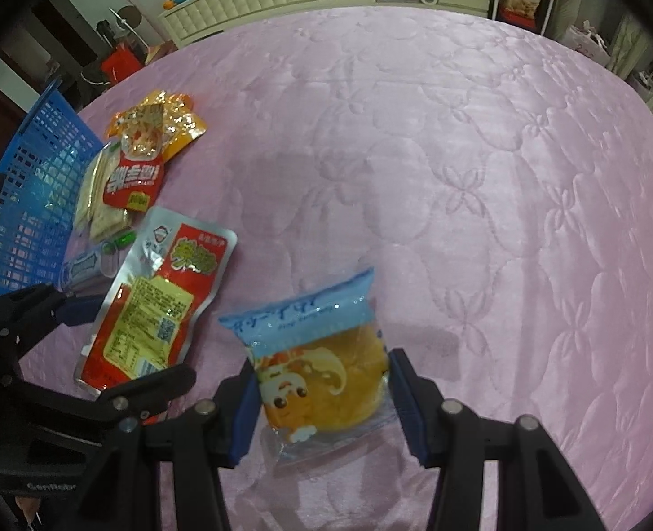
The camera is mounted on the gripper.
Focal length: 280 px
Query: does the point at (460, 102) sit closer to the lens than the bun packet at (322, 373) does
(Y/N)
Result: N
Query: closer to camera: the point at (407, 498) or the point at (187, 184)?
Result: The closer one is the point at (407, 498).
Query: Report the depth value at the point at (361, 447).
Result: Around 10.2 centimeters.
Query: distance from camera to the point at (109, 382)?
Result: It's about 12.4 centimeters away.
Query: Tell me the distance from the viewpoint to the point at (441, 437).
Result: It's 6.0 centimeters away.
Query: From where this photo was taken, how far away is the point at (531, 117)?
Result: Somewhere near 13.5 centimeters.
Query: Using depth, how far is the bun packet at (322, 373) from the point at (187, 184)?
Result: Close to 15.4 centimeters.
